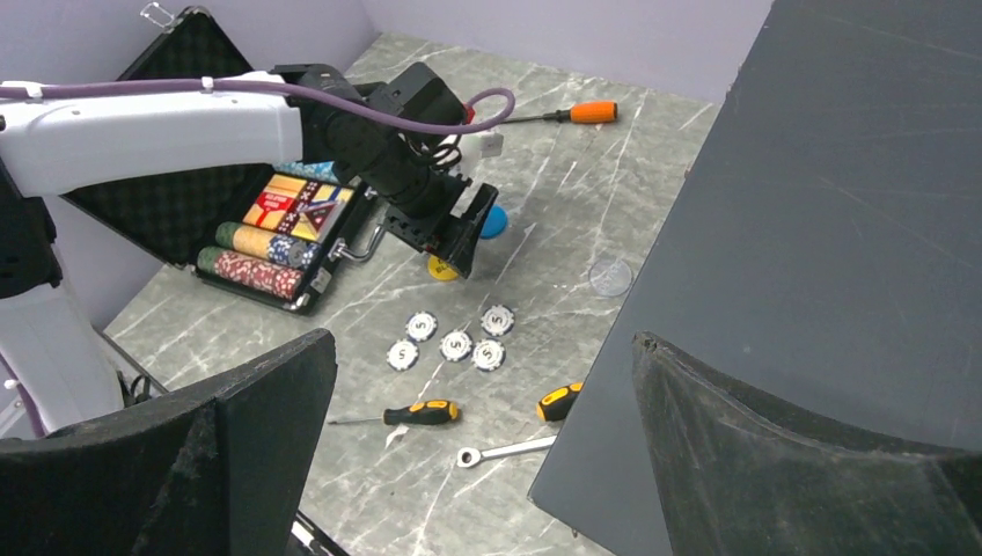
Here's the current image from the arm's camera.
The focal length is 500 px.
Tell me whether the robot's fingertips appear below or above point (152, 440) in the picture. Above
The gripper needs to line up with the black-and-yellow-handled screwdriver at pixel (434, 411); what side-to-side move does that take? 64 mm to the left
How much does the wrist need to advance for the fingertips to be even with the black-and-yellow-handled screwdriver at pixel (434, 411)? Approx. 153 mm
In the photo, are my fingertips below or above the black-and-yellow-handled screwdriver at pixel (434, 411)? Above
